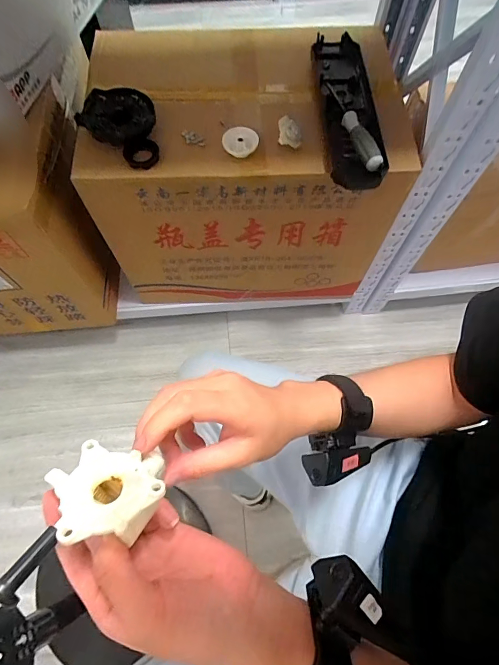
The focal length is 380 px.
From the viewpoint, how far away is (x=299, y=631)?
241 mm

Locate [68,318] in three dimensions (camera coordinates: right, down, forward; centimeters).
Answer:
(-46.7, -3.5, 97.0)

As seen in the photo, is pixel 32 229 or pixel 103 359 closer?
pixel 32 229

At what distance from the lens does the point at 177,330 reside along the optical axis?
3.833ft

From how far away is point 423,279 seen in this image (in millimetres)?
1019

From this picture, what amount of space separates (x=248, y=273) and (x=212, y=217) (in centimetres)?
22.0

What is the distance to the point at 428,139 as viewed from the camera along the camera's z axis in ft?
1.88

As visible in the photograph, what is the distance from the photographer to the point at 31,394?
1.10 meters

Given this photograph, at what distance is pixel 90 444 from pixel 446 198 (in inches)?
28.31

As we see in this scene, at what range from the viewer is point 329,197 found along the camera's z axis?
2.184 ft

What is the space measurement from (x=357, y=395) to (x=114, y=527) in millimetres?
236

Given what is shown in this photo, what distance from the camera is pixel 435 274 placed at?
1029 millimetres

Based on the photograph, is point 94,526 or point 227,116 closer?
point 94,526

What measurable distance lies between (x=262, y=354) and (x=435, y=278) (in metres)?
0.53

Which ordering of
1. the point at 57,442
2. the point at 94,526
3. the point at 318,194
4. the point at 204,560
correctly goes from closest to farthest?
the point at 94,526
the point at 204,560
the point at 318,194
the point at 57,442

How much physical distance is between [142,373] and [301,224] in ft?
2.16

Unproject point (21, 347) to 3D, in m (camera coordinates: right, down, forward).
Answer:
(-0.703, 0.047, 1.162)

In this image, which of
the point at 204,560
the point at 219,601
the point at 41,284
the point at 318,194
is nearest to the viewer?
the point at 219,601

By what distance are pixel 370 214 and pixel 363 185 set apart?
0.14 m

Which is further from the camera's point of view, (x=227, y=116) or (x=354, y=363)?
(x=354, y=363)

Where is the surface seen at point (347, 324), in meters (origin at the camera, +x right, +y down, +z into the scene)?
(0.305, -0.024, 1.168)

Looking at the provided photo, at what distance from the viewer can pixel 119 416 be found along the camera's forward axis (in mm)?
1072

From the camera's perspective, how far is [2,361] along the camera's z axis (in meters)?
1.15
